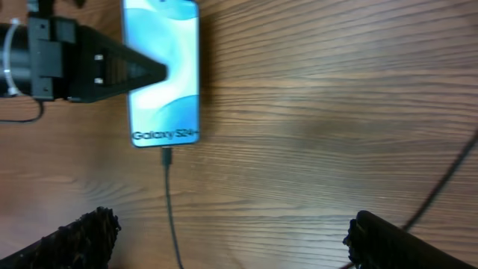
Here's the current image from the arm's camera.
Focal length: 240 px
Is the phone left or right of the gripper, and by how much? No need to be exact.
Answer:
79 mm left
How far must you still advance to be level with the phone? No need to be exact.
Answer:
198 mm
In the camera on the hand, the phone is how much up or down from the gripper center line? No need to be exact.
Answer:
73 mm up
